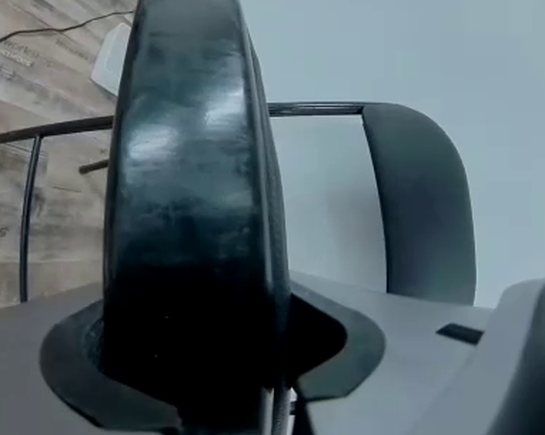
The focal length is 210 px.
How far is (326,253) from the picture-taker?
525 millimetres

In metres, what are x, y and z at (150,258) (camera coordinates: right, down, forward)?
(-0.041, 0.016, 0.068)

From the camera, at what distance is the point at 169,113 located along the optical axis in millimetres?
63

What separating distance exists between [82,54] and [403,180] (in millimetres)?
995

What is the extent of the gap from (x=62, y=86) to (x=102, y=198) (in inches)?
15.18

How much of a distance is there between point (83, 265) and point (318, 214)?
2.190 ft

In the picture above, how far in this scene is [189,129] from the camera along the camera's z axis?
0.066m

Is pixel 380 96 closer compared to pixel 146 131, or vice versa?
pixel 146 131

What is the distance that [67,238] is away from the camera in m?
0.436

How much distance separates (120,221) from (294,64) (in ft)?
2.079

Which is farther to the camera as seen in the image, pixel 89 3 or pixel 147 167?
pixel 89 3

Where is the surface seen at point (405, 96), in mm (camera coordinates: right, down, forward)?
(334, -264, 448)

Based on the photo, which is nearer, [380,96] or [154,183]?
[154,183]

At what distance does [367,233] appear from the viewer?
1.604ft

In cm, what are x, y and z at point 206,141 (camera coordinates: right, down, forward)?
(-2.2, -2.6, 6.8)

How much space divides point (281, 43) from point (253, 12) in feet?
0.703

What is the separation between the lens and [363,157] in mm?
483

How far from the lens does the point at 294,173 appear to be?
0.528 metres

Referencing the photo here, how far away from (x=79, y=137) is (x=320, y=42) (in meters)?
0.781

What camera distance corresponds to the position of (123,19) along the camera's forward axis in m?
0.505

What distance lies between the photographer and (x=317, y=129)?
20.11 inches
